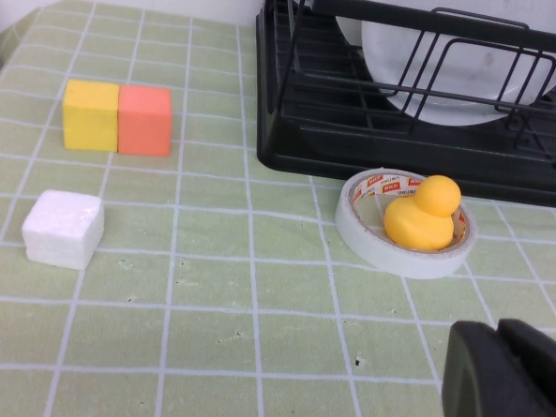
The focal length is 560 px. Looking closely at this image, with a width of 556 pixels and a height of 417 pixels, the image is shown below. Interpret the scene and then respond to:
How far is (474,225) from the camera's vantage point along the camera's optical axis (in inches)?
16.17

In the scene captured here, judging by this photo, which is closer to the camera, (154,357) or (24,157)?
(154,357)

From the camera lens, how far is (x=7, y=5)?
0.623 metres

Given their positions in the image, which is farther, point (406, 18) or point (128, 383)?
point (406, 18)

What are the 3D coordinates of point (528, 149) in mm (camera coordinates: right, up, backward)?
(211, 50, -486)

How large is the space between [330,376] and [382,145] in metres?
0.207

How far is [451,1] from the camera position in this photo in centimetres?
48.6

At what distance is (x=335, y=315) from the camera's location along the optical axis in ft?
1.129

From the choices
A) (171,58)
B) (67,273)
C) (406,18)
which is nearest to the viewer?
(67,273)

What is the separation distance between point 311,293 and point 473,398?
26.2 cm

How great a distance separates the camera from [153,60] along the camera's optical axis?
0.560 meters

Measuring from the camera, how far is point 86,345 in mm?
297

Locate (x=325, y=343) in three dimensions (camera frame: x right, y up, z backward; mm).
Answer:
(28, -78, -326)

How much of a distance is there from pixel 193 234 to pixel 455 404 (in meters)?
0.285

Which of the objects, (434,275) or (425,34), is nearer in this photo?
(434,275)

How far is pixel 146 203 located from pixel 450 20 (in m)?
0.236

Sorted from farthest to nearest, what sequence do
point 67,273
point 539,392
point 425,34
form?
point 425,34 → point 67,273 → point 539,392

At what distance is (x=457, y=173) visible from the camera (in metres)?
0.463

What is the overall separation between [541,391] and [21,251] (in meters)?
0.317

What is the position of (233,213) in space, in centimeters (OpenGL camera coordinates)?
(-3.1, -0.3, -40.2)

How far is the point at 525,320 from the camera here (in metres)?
0.373

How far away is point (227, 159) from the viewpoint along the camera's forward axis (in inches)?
17.79

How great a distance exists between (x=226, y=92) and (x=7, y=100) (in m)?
0.187
